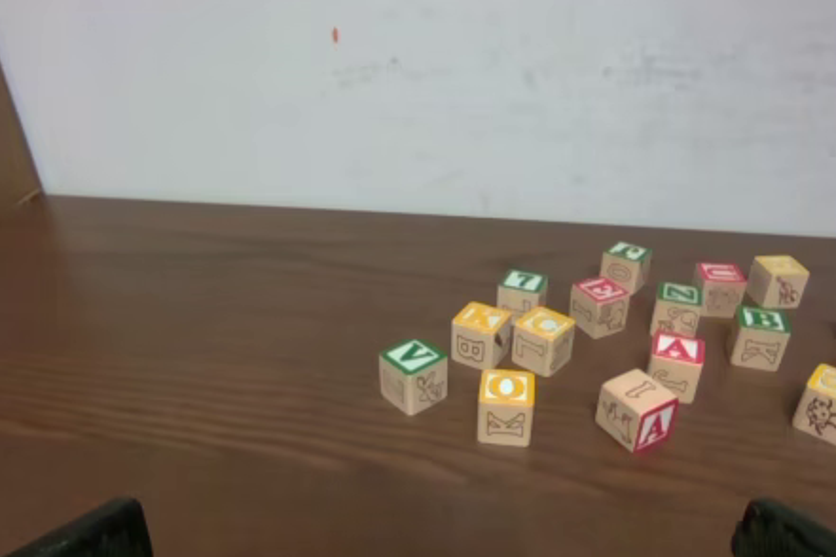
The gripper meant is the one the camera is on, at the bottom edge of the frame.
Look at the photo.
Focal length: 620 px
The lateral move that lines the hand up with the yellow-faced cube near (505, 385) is 1.5 in to the right.
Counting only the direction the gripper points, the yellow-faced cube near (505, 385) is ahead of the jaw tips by 8.6 in.
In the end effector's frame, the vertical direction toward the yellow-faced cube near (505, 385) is down.
